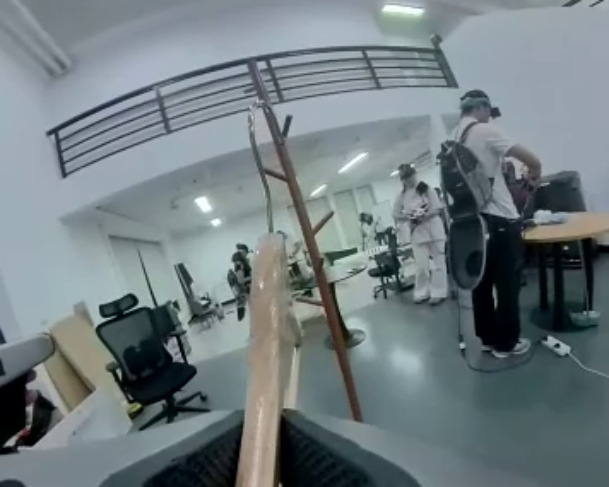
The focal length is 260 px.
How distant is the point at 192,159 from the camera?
118.55 inches

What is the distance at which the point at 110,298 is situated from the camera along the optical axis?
3.266 metres

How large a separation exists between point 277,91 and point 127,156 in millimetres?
2208

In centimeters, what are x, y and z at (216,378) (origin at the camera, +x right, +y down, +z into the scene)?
(-101.2, 158.0, 264.1)

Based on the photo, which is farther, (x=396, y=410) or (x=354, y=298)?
(x=354, y=298)

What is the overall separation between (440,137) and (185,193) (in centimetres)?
445.4

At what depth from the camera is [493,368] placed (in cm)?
150.2

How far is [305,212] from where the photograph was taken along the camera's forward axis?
30.86 inches

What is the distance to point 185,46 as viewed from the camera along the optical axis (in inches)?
126.87

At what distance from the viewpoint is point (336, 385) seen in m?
1.903

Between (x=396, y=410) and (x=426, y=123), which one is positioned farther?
(x=426, y=123)

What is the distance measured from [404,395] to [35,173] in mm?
4495

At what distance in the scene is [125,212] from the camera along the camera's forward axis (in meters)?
4.348

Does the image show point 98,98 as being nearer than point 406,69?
Yes

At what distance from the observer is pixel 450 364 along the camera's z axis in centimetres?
174.0

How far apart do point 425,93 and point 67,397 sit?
6.320 metres

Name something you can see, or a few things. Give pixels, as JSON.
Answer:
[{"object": "wooden clothes hanger", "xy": [264, 356]}]

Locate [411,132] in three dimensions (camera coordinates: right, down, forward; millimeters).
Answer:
(2026, -2110, 4700)
